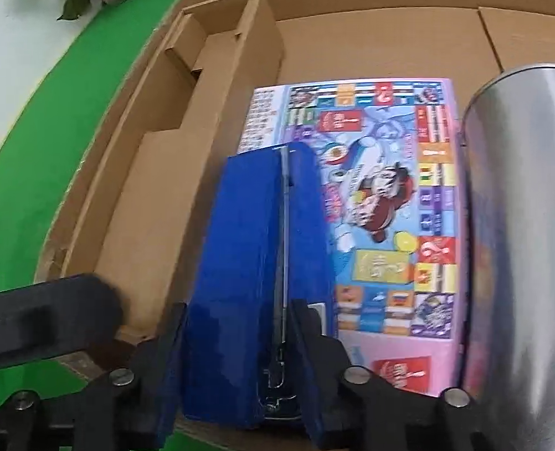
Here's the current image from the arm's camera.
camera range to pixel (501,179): 12 cm
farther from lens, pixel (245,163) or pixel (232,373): pixel (245,163)
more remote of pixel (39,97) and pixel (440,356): pixel (39,97)
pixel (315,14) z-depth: 30 cm
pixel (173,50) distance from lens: 23 cm
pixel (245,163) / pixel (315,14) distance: 24 cm
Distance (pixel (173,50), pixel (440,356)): 26 cm
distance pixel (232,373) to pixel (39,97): 70 cm
